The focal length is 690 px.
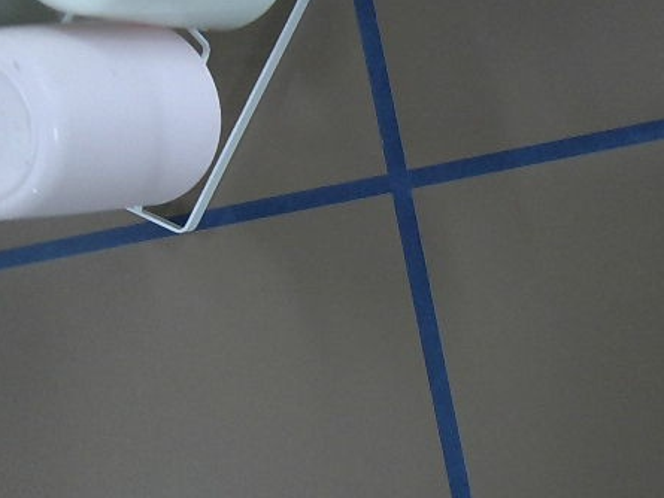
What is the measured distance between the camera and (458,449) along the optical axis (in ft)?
1.18

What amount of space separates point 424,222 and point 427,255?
1.7cm

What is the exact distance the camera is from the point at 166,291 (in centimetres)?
37.4

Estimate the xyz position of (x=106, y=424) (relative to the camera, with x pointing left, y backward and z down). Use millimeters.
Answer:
(119, -382, 93)

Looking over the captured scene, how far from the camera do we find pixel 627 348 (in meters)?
0.34

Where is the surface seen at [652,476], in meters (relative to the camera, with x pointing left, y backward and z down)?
(-0.162, -0.347, 0.115)

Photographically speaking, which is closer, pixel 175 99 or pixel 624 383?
pixel 175 99

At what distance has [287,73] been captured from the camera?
35.9 cm

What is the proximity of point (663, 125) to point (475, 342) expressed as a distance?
0.14 m

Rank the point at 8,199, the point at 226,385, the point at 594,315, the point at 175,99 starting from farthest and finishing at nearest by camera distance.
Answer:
the point at 226,385
the point at 594,315
the point at 175,99
the point at 8,199

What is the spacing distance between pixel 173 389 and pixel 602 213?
240mm

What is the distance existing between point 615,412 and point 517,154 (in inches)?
5.52

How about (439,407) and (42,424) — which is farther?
(42,424)

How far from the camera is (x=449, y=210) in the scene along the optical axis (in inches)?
13.88

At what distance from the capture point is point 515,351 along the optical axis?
13.87 inches

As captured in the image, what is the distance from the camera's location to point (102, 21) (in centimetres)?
23.7

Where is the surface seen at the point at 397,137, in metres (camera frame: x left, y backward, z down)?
(-0.034, -0.354, -0.057)

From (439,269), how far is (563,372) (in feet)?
0.27

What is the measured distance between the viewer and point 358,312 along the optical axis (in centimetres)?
36.1

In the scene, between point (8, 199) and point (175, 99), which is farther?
point (175, 99)

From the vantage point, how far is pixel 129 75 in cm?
23.1

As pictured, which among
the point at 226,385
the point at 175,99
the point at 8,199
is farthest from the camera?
the point at 226,385

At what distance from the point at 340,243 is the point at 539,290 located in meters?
0.10
